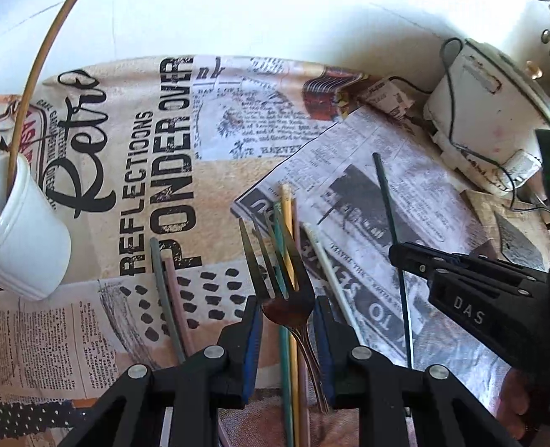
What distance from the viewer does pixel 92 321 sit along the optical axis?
149 millimetres

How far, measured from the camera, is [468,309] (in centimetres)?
8.9

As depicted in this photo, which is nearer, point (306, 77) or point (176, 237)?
point (176, 237)

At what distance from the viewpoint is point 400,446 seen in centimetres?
3.6

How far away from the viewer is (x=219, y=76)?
302 millimetres

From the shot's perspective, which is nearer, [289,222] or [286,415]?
[286,415]

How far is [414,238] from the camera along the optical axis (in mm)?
253

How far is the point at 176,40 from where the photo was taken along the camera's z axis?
0.252 metres

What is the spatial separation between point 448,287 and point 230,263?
6.05 inches

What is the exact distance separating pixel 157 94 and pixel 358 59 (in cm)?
30.7

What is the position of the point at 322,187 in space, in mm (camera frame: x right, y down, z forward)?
(48, -37, 259)

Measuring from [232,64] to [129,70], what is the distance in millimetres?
132

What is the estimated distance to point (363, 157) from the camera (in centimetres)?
30.0

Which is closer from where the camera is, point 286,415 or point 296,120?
point 286,415

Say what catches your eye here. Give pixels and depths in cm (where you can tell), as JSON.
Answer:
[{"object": "white cup", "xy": [13, 238]}, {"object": "gold stick", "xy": [31, 78]}, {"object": "metal fork", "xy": [289, 310], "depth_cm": 11.1}, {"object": "white appliance", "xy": [485, 96], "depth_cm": 24.2}]

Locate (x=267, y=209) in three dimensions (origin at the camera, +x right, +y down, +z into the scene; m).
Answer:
(-0.007, -0.012, 0.231)

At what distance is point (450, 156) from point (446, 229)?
154mm

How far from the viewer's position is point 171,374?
0.217ft
